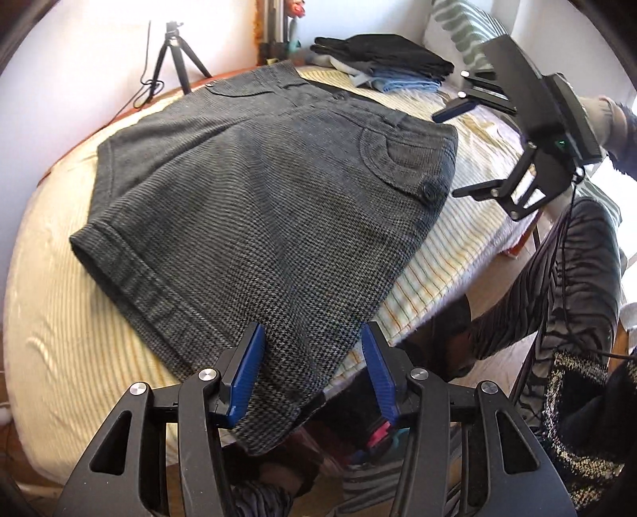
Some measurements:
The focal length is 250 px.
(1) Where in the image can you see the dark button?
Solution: (430, 190)
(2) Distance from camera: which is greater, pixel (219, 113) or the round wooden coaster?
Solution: Not visible.
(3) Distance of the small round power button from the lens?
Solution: Small round power button not visible.
